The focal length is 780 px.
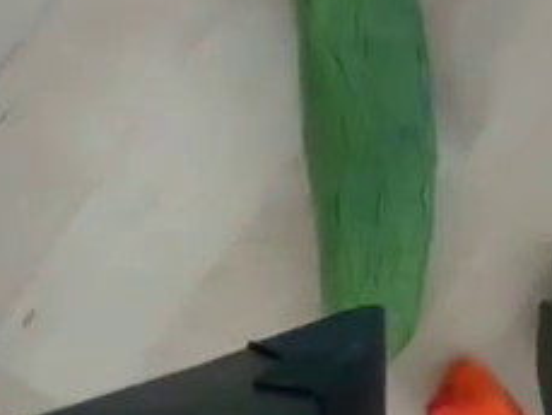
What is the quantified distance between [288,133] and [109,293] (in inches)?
3.06

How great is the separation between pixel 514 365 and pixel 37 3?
0.650 ft

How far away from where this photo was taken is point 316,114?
0.723ft

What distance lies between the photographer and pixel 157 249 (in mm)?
262

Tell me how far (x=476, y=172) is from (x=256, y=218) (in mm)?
76

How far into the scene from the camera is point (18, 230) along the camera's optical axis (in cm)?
26.2

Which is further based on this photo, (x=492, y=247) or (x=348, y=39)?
(x=492, y=247)

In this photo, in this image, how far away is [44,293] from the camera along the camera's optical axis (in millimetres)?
263

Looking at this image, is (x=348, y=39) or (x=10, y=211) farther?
(x=10, y=211)

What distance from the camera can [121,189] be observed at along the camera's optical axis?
0.262 metres

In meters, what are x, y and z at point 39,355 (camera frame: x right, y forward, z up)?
(-0.075, 0.263, -0.048)

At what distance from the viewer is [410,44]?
0.217 metres

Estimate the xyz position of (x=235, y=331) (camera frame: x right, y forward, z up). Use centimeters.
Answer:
(-1.3, 26.4, -4.1)

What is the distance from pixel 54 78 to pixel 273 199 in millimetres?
79

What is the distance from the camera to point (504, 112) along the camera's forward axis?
0.262m

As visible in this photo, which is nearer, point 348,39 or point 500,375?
point 348,39

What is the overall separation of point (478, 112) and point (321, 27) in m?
0.074

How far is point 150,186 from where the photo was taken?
0.262 meters

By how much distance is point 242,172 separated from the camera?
0.262 m

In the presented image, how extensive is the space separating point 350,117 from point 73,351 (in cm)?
12.1

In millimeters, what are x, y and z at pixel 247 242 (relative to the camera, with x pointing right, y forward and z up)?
(-8, 263, -12)
